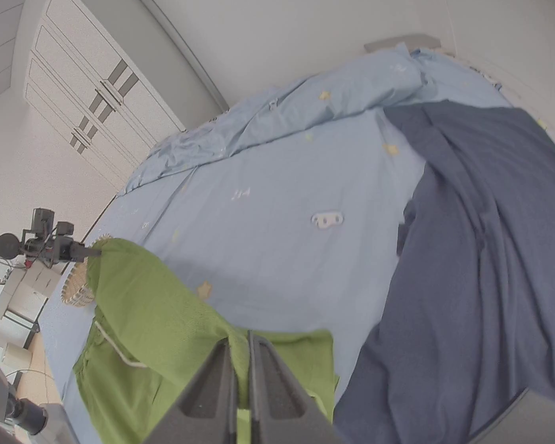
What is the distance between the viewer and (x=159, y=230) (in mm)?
533

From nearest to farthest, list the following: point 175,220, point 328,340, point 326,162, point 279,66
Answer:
point 328,340 → point 326,162 → point 175,220 → point 279,66

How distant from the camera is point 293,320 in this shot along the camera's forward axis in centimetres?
24.5

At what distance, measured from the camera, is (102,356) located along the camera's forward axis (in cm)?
25.5

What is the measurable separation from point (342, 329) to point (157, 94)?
151.3 cm

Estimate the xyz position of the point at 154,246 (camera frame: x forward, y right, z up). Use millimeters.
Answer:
(489, -331, -65)

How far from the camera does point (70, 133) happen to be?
1.345 metres

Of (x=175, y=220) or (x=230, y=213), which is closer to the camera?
(x=230, y=213)

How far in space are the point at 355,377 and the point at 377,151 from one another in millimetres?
370

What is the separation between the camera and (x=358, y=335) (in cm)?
20.6

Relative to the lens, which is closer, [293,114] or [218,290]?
[218,290]

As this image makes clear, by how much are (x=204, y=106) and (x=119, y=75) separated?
675 mm

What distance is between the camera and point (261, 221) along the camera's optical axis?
15.23 inches

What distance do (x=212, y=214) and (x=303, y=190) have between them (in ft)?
0.722

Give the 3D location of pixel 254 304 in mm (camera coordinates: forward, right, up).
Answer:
(279, -31, -118)

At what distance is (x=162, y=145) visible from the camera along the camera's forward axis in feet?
3.565

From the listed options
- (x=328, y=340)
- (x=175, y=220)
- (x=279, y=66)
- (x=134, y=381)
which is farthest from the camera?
(x=279, y=66)

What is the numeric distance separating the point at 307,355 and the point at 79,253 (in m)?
0.450

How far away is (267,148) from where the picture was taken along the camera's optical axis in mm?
577

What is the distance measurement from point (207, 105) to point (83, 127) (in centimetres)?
123.3

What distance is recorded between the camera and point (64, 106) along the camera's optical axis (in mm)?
1087

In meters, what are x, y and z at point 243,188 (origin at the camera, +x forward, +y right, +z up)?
(0.488, -0.080, 0.080)
